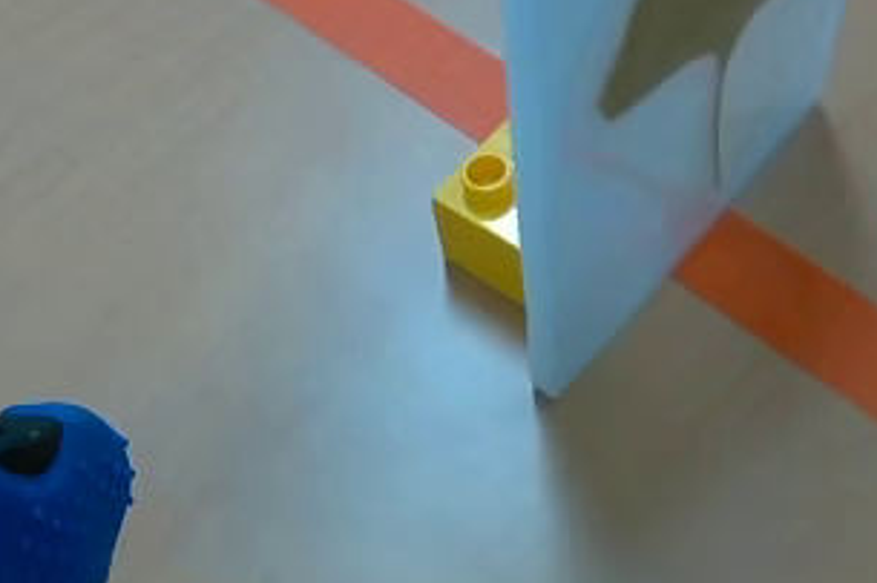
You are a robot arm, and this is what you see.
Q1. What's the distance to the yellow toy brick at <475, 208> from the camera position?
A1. approx. 19.9 cm

